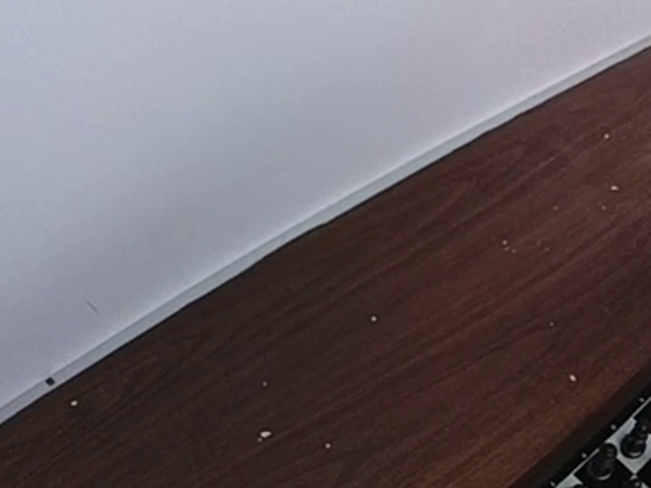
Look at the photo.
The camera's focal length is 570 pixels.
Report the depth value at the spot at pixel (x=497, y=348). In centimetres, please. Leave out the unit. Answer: 44.8
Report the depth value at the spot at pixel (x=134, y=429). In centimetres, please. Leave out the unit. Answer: 48.5
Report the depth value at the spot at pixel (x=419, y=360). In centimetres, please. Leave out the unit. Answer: 46.1
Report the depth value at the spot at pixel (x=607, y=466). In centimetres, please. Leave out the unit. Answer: 33.5
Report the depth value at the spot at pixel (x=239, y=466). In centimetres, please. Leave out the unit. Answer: 43.6
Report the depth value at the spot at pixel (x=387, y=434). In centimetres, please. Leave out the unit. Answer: 42.4
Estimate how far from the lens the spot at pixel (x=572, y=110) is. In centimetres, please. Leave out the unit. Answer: 62.6
